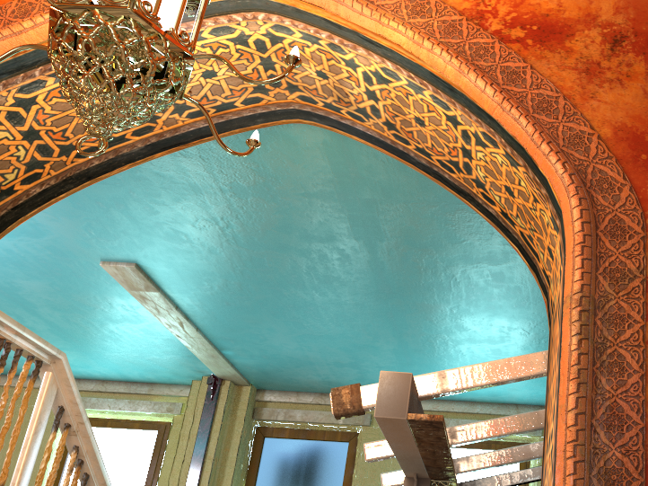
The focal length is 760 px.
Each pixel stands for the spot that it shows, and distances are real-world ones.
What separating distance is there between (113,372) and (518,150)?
9.09 meters

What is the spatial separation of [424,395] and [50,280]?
553 centimetres

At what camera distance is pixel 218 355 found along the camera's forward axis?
10.2 meters

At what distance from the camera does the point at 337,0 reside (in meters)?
4.15

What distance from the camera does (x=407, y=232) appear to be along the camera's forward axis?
21.6ft

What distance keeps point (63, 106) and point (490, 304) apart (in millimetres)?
4372

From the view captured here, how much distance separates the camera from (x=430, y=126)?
175 inches

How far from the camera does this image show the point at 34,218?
751 cm

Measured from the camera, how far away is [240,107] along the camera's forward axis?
5213 millimetres

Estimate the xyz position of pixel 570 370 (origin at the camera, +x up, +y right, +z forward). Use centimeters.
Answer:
(-52, 100, 299)

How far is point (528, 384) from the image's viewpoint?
9.76 meters

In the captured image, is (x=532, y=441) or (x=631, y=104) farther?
(x=532, y=441)

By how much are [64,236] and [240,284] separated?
159 centimetres

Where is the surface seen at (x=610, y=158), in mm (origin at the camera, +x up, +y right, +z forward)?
(414, 1328, 3487)

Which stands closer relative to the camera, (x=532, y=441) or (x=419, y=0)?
(x=419, y=0)

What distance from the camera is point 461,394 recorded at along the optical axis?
34.7 ft

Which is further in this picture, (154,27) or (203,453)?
(203,453)

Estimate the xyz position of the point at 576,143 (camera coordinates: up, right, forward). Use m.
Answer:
(0.49, 1.18, 3.56)

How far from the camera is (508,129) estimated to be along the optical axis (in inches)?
145

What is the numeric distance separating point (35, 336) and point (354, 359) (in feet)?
14.9

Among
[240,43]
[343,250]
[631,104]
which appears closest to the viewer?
[631,104]

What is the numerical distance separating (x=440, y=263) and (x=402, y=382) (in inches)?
120

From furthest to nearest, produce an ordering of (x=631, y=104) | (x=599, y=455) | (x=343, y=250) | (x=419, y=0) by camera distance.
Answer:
(x=343, y=250)
(x=419, y=0)
(x=631, y=104)
(x=599, y=455)
